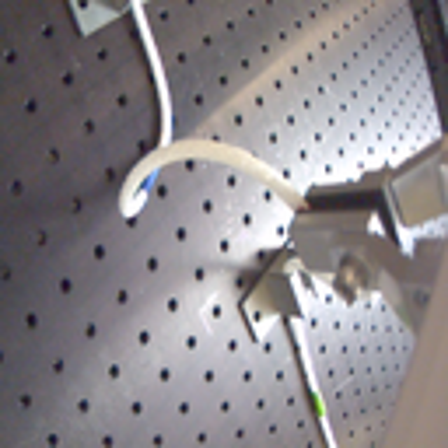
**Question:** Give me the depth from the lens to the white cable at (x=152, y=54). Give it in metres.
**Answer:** 0.220 meters

